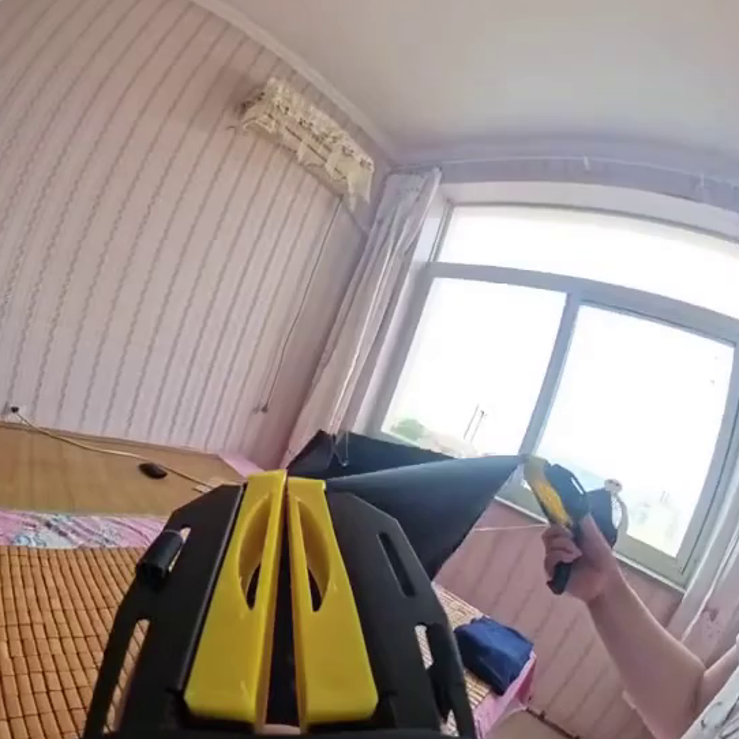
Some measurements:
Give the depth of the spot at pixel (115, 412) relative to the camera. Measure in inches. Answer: Approximately 63.5 inches
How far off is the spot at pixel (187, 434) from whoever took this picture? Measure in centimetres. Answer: Approximately 192.0 centimetres
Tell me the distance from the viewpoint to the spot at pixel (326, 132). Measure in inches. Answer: Approximately 103.4 inches
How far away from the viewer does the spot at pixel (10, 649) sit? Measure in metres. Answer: Approximately 0.334 metres
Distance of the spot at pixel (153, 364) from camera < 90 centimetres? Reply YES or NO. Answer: NO
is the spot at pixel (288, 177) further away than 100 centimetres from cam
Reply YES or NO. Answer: YES
